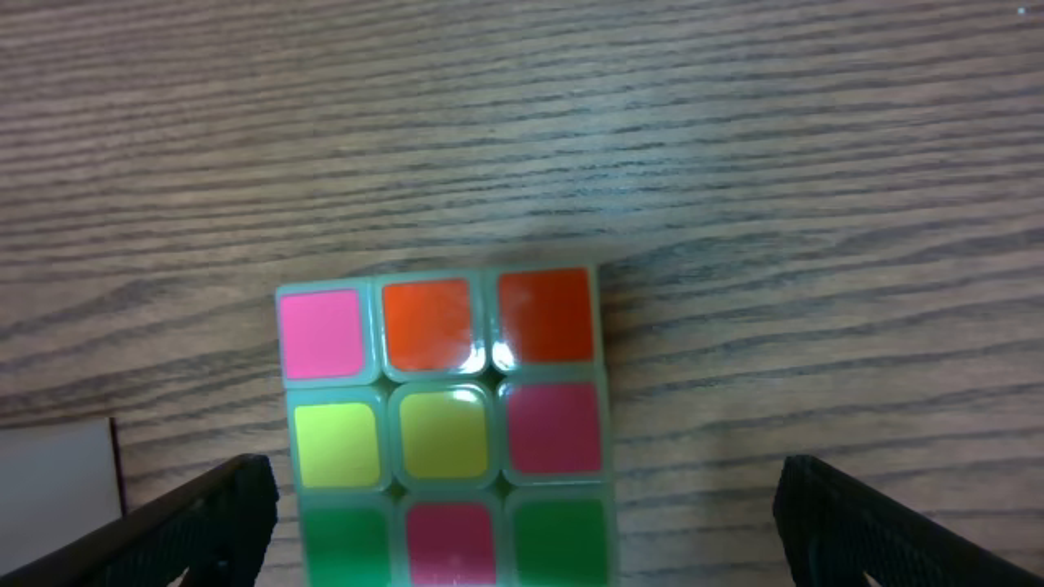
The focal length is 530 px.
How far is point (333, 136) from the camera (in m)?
0.146
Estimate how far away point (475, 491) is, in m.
0.087
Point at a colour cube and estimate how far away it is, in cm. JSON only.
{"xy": [447, 393], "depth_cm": 8.7}
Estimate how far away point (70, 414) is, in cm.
15.7
